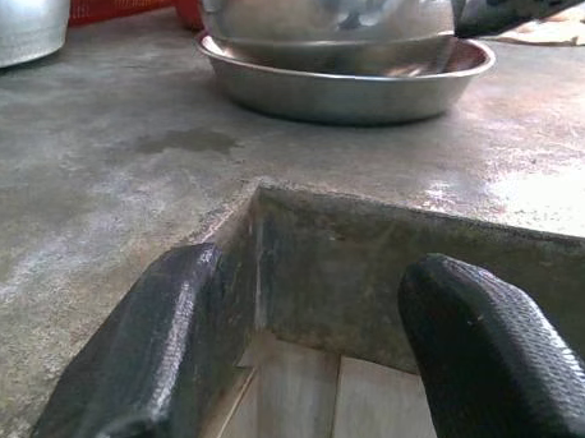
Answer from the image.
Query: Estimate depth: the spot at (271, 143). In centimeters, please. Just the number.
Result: 24.1
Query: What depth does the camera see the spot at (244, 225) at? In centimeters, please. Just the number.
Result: 18.9
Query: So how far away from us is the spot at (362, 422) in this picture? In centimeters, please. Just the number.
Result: 27.4
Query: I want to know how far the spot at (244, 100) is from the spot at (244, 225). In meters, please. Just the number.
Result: 0.112
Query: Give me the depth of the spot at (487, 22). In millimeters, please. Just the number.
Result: 287
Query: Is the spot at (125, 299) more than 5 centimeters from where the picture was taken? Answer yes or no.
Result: yes
